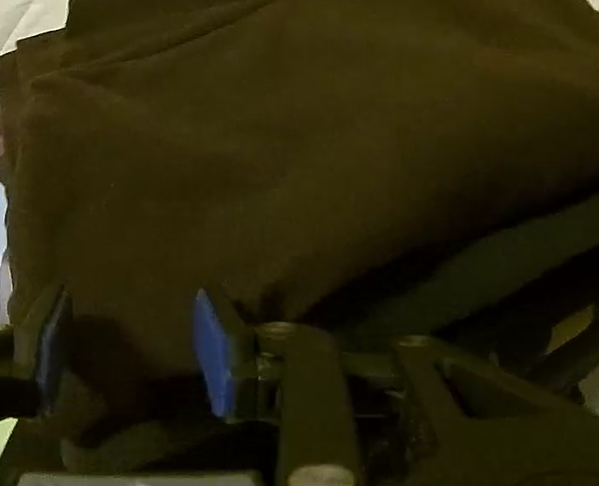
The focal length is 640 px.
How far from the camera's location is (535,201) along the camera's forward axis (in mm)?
193

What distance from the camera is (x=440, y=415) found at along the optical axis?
83mm

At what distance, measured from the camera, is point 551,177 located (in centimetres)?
19.4

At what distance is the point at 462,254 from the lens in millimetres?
188

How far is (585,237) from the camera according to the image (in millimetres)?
199
